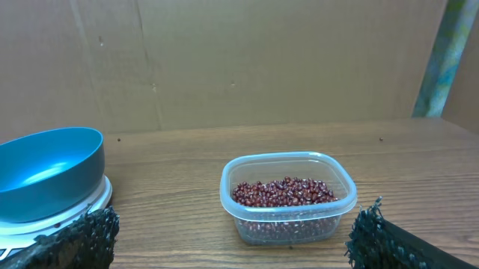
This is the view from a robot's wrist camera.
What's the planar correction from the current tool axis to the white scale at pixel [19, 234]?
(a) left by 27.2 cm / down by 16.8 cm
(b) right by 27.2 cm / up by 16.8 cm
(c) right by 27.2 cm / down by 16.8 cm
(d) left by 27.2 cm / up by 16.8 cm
a
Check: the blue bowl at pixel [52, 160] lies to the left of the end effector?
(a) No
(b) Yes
b
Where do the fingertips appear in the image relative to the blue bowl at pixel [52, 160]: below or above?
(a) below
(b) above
a
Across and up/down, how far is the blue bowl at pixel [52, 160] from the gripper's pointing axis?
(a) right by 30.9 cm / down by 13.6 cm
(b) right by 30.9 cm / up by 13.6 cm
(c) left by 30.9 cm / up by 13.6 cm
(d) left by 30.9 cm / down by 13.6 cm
d
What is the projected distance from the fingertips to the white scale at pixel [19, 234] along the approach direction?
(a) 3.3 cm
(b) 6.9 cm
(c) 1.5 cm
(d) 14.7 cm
d
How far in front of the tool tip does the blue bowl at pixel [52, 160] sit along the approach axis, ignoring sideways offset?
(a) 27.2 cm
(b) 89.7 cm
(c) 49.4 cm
a
